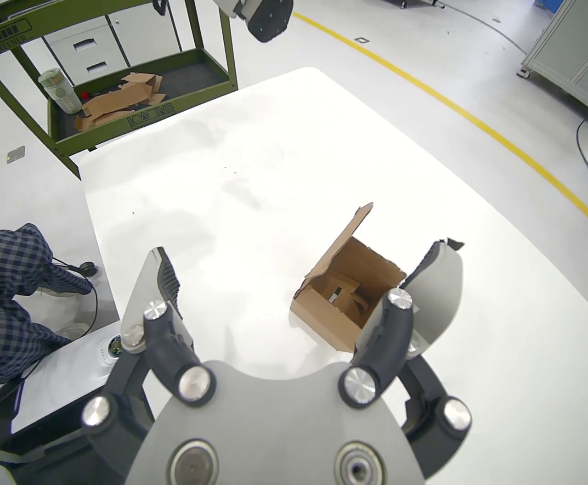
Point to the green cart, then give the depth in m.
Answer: column 202, row 60, 0.91 m
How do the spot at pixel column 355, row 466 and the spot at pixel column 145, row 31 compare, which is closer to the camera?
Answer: spot at pixel column 355, row 466
